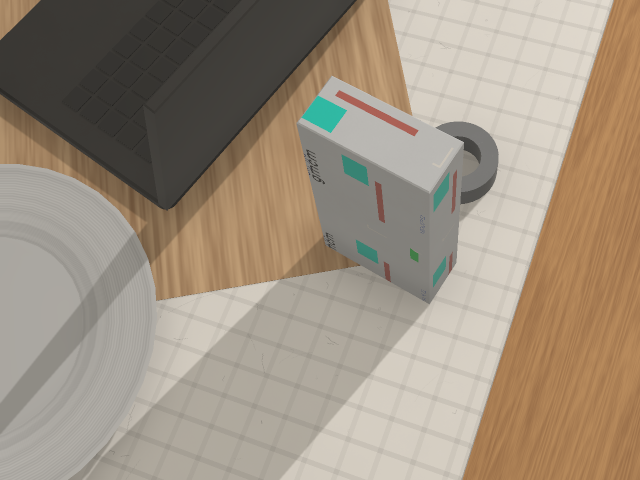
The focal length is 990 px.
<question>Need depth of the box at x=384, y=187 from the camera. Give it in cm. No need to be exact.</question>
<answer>54 centimetres</answer>
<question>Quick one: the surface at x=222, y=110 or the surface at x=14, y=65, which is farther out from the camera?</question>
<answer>The surface at x=14, y=65</answer>
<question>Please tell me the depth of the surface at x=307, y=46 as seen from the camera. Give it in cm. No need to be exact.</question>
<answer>73 centimetres</answer>
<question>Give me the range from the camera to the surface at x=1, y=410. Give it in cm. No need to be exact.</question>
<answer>66 centimetres</answer>
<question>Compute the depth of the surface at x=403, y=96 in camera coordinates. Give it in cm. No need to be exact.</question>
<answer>73 centimetres</answer>
